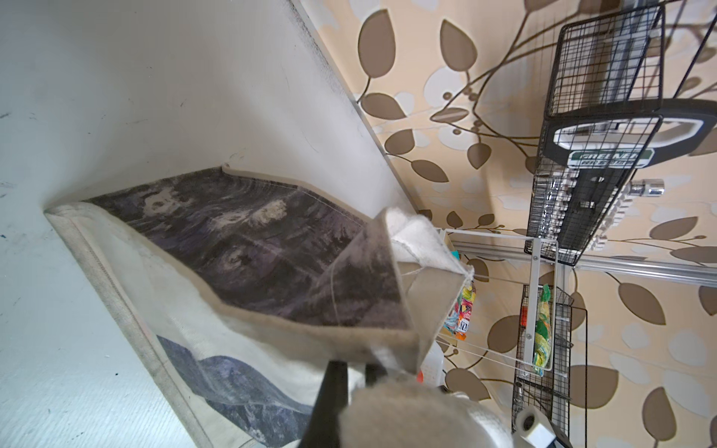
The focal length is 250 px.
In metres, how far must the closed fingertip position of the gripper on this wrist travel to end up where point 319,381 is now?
0.03

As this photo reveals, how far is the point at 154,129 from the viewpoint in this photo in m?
0.26

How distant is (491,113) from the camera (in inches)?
18.80

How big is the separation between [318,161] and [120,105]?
26.5cm

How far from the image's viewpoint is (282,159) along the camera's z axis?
0.39 metres

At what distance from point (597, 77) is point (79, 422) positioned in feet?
2.29

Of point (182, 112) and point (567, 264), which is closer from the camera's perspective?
point (182, 112)

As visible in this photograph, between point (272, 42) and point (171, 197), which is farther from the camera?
point (272, 42)

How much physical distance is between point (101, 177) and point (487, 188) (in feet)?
2.38

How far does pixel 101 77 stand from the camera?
22.7 centimetres

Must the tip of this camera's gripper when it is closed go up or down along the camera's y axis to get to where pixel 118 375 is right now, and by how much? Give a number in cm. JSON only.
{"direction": "down", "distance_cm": 9.0}

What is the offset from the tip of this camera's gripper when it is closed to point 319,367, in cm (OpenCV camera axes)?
(-1.5, 0.4, 0.7)

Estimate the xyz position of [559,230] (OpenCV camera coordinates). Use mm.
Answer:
(354, 11, 438)

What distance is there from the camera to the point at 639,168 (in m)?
0.29

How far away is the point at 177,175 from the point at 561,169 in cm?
47.7

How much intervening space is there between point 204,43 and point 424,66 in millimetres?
340

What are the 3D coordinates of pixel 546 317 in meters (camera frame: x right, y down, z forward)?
(0.413, 0.192, 0.545)

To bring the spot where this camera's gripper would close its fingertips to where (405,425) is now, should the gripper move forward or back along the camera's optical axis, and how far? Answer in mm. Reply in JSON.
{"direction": "back", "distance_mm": 34}

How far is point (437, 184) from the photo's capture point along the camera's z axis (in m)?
0.72

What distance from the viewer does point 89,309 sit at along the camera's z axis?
0.23 m

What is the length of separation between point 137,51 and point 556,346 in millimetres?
1028

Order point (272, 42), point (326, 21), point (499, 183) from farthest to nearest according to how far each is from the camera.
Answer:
point (499, 183) → point (326, 21) → point (272, 42)

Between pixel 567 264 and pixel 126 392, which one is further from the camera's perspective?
pixel 567 264

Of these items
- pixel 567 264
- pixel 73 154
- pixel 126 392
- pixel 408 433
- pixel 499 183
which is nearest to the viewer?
pixel 408 433

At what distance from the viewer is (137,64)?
0.810 feet

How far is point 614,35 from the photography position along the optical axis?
0.31m
